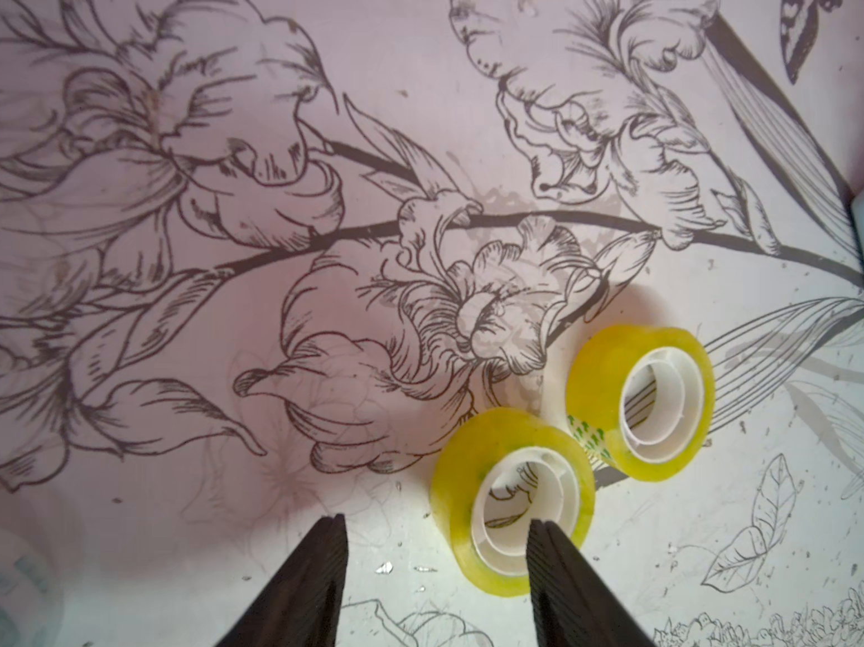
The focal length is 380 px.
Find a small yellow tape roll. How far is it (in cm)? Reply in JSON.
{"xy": [511, 456], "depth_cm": 10.4}
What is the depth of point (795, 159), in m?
0.157
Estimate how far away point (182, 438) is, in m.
0.094
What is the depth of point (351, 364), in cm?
10.5
